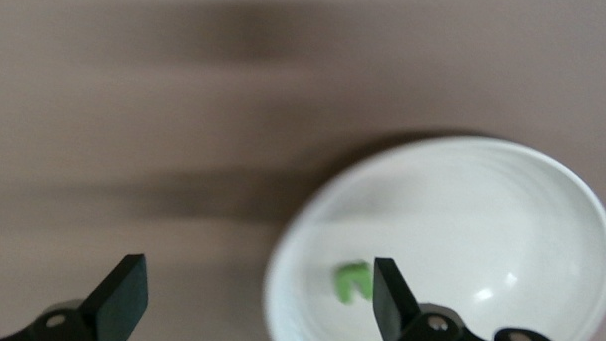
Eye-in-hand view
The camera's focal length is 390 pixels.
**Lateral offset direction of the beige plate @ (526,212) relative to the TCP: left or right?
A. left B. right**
B

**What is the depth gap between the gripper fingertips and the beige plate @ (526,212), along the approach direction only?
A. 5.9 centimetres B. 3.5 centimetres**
A

